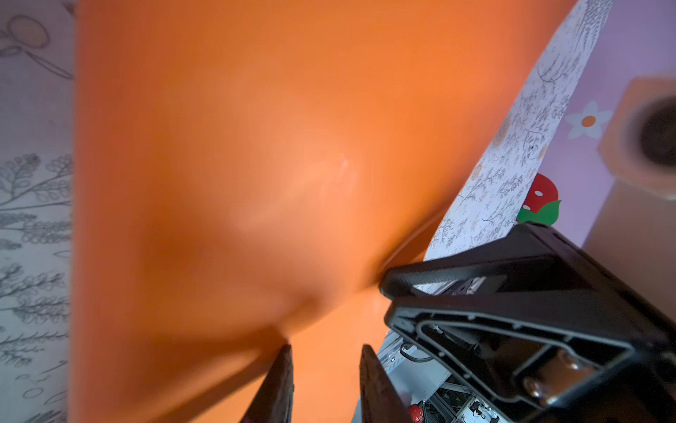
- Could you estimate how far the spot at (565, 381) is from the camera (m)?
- roughly 0.093 meters
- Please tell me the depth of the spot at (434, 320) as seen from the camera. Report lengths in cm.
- roughly 10.0 centimeters
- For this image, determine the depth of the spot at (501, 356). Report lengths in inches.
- roughly 4.4 inches
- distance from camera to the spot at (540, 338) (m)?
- roughly 0.089 meters
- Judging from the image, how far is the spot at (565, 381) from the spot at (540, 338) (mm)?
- roughly 23 millimeters
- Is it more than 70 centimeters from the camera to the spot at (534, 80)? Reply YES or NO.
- NO
